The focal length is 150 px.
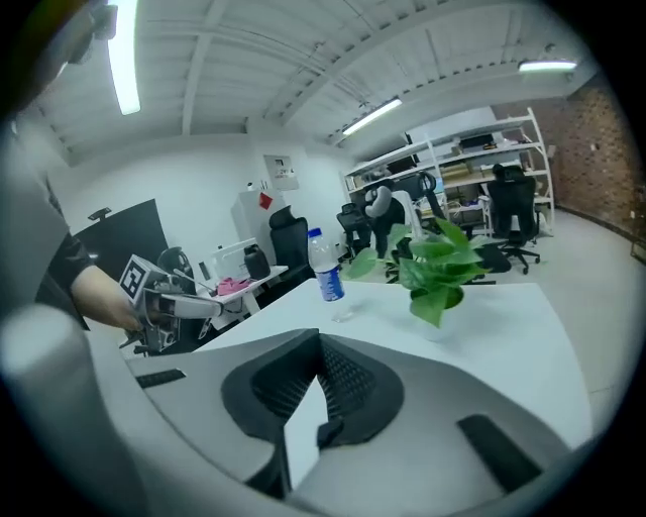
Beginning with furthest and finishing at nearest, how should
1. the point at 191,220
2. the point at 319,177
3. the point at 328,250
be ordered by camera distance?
the point at 319,177 > the point at 191,220 > the point at 328,250

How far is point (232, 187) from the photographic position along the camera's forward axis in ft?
6.045

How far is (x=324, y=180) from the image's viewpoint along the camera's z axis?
9.435ft

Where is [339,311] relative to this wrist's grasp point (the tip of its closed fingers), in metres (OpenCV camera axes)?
(0.052, 0.089, 0.249)

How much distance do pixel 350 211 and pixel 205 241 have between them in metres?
2.179

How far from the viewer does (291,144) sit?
2340mm

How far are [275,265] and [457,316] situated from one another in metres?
1.569

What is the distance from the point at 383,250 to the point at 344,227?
1.207 meters

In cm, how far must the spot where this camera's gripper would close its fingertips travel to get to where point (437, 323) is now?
14.3

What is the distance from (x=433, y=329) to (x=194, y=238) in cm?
220.2

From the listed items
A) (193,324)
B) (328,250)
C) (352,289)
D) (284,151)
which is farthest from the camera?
(284,151)

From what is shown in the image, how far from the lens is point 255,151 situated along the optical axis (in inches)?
76.55

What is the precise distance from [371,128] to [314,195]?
221.8 centimetres

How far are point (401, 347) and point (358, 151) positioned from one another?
14.349 feet

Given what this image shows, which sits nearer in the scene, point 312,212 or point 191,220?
point 191,220

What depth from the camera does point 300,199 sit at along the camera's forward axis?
8.037 ft

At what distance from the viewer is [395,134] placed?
9.482ft

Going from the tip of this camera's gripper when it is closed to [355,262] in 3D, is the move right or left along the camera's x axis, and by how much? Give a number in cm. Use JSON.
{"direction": "right", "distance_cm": 6.9}

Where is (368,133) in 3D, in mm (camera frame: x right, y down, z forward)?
(1151, -2872, 3034)

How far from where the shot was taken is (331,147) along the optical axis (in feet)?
10.246

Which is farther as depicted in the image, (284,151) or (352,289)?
(284,151)

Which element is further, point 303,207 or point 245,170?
point 303,207

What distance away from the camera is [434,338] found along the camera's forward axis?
21.0 centimetres

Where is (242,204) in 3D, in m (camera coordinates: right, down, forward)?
(-0.795, -0.493, 1.413)

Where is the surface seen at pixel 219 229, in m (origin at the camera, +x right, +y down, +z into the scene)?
(-1.304, -0.299, 1.739)

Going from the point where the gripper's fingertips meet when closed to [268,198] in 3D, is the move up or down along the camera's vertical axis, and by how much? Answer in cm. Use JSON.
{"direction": "up", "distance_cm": 65.0}

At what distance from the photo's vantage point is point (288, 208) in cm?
134.8
